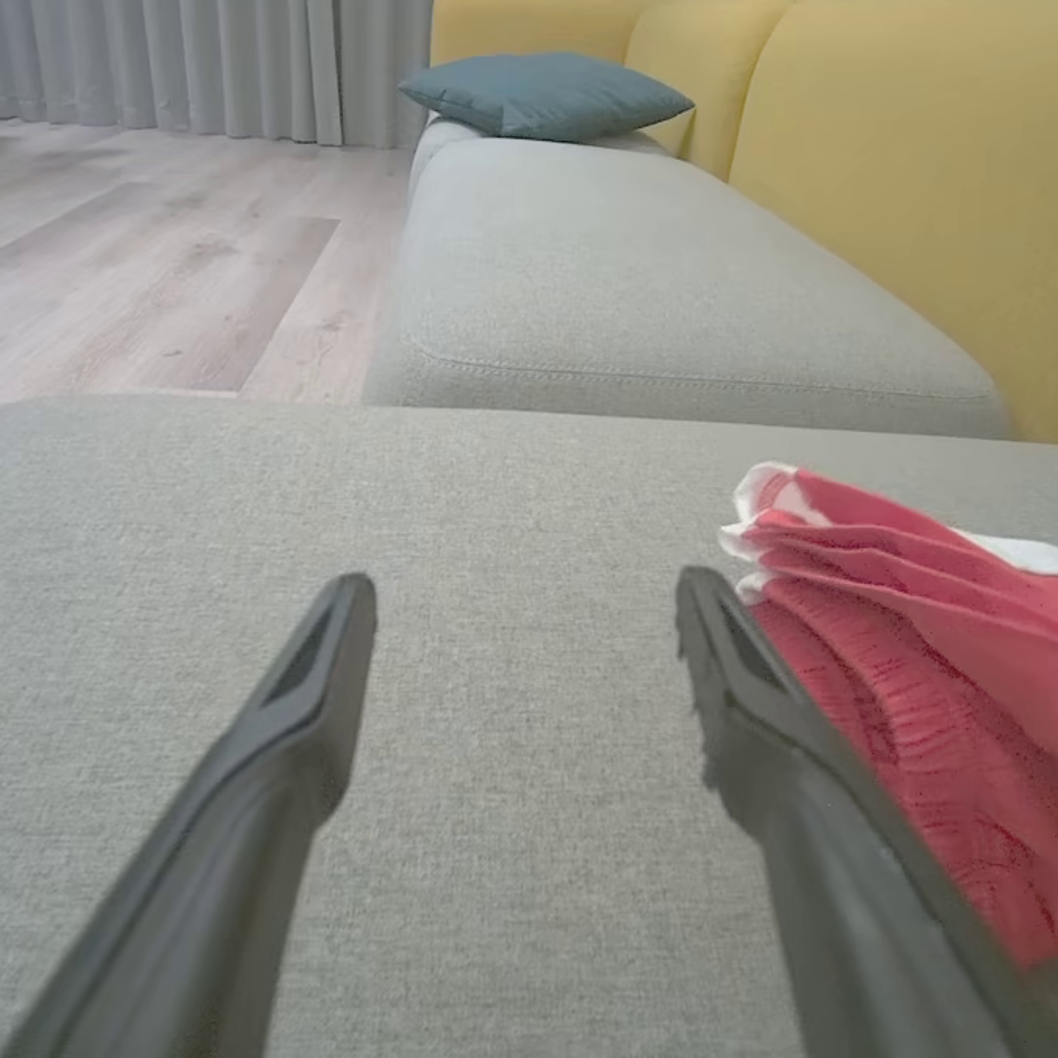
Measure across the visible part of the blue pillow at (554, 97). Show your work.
True size ~ 60.7 cm
Endpoints: (409, 97), (686, 97)
Apparent size = 686 - 409 = 277 px
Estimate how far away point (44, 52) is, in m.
3.148
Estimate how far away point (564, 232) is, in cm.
82.9
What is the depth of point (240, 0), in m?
3.092
